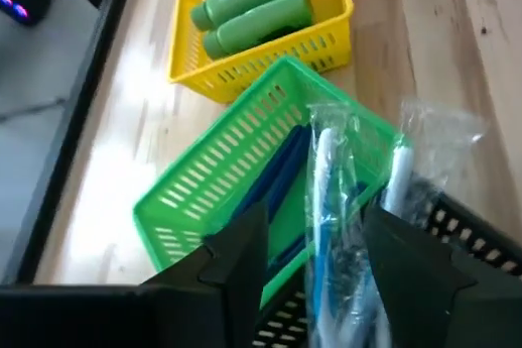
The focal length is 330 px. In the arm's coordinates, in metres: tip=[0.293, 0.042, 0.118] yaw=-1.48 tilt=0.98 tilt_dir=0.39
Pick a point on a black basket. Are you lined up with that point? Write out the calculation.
Black basket: pixel (285, 334)
Spot straight below the gripper: (386, 299)
Gap right in the image ≈ -0.060 m
Gap up in the image ≈ -0.021 m
Image right, in the arm's axes = (cos(yaw), sin(yaw)) = (cos(-1.48), sin(-1.48)) = (0.091, -0.996)
Image up, in the arm's axes = (-sin(yaw), cos(yaw)) = (0.996, 0.091)
Move = gap right · image right + gap up · image up = -0.060 · (0.091, -0.996) + (-0.021) · (0.996, 0.091) = (-0.026, 0.058) m
Goal = tip + move = (0.293, 0.042) + (-0.026, 0.058) = (0.267, 0.100) m
Length of the move = √((-0.026)² + 0.058²) = 0.064 m
Lined up (within 0.02 m)? 0.064 ≥ 0.02, so no
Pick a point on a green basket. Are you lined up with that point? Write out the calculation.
Green basket: pixel (187, 206)
Spot straight below the gripper: (386, 299)
Gap right in the image ≈ -0.139 m
Gap up in the image ≈ 0.074 m
Image right, in the arm's axes = (cos(yaw), sin(yaw)) = (cos(-1.48), sin(-1.48)) = (0.091, -0.996)
Image up, in the arm's axes = (-sin(yaw), cos(yaw)) = (0.996, 0.091)
Move = gap right · image right + gap up · image up = -0.139 · (0.091, -0.996) + 0.074 · (0.996, 0.091) = (0.061, 0.145) m
Goal = tip + move = (0.293, 0.042) + (0.061, 0.145) = (0.354, 0.187) m
Length of the move = √(0.061² + 0.145²) = 0.157 m
Lined up (within 0.02 m)? 0.157 ≥ 0.02, so no
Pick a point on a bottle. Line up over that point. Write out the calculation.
Bottle: pixel (281, 16)
Spot straight below the gripper: (386, 299)
Gap right in the image ≈ -0.046 m
Gap up in the image ≈ 0.235 m
Image right, in the arm's axes = (cos(yaw), sin(yaw)) = (cos(-1.48), sin(-1.48)) = (0.091, -0.996)
Image up, in the arm's axes = (-sin(yaw), cos(yaw)) = (0.996, 0.091)
Move = gap right · image right + gap up · image up = -0.046 · (0.091, -0.996) + 0.235 · (0.996, 0.091) = (0.230, 0.067) m
Goal = tip + move = (0.293, 0.042) + (0.230, 0.067) = (0.523, 0.109) m
Length of the move = √(0.230² + 0.067²) = 0.240 m
Lined up before moving (within 0.02 m)? 0.240 ≥ 0.02, so no
